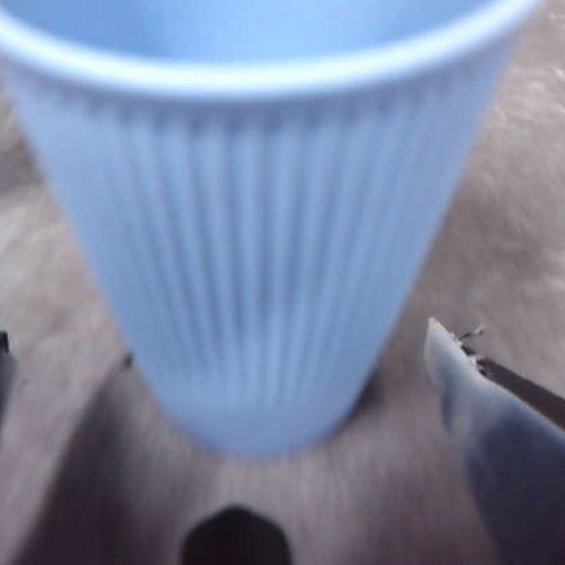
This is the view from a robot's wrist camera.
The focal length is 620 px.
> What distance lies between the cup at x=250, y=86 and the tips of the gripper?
From the end effector fingertips to the cup at x=250, y=86 it is 82mm.
